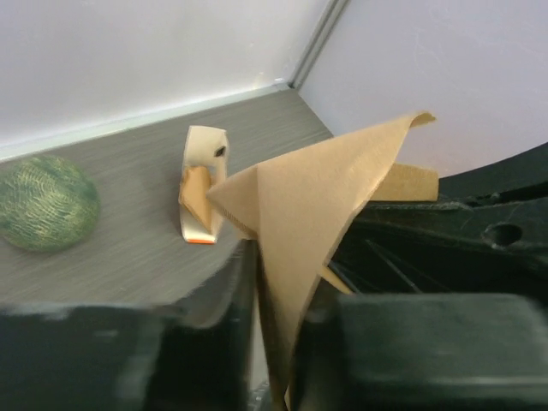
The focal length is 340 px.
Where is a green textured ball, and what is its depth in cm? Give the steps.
Pixel: (50, 205)
Opposite edges: (50, 156), (50, 251)
Apparent span = 251 - 156 = 95 px
True span ~ 11.7 cm
Distance = focal length * true span / apparent span = 340 * 11.7 / 95 = 41.9 cm
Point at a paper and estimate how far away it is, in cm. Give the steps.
Pixel: (206, 147)
Opposite edges: (198, 242), (207, 127)
Apparent span = sqrt((207 - 198)**2 + (242 - 127)**2) = 115 px
True span ~ 18.4 cm
Distance = focal length * true span / apparent span = 340 * 18.4 / 115 = 54.4 cm
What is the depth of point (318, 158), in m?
0.099
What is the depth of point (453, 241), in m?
0.103
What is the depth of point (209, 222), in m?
0.552
